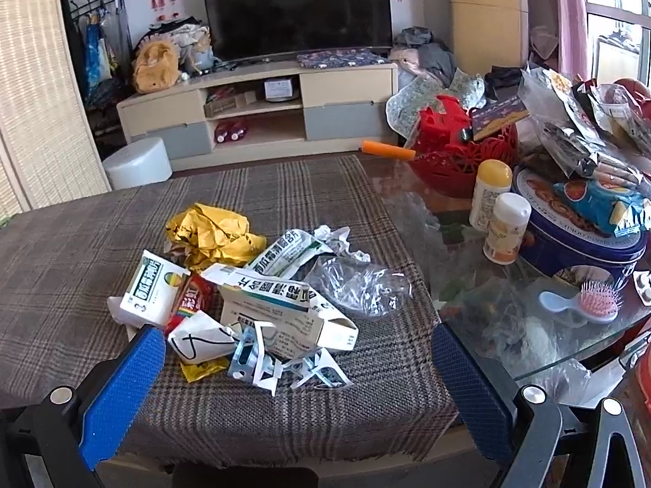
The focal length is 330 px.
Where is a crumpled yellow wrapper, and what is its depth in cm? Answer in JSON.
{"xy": [214, 233], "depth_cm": 38.1}
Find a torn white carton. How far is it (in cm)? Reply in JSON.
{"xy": [281, 310], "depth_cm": 30.1}
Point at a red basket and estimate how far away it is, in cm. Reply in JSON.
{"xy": [461, 153], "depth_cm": 43.1}
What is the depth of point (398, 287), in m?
0.341
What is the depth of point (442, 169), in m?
0.450
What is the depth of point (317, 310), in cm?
26.9
